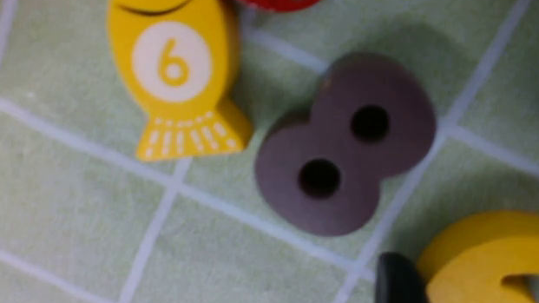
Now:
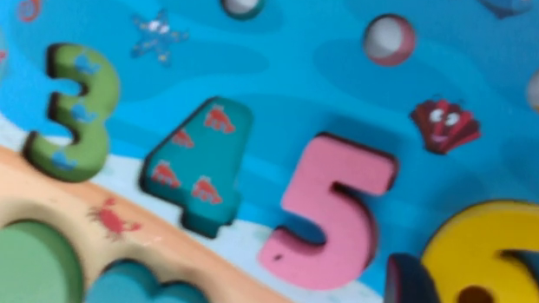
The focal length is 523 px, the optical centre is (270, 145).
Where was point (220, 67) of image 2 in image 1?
out of view
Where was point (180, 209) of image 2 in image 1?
out of view
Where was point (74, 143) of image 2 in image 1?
out of view
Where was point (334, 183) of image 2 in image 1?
out of view
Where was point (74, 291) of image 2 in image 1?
out of view
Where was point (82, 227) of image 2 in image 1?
out of view
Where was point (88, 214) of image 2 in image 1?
out of view
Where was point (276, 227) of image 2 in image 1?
out of view
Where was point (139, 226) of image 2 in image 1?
out of view
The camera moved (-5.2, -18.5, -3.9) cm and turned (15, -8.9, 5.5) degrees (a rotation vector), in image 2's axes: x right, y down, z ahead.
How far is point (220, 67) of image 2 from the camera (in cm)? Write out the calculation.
Same point in image 1: out of view, so can't triangulate
Estimated depth ≈ 14.1 cm
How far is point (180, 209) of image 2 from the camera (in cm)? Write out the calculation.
Same point in image 1: out of view, so can't triangulate
Estimated depth ≈ 14.9 cm
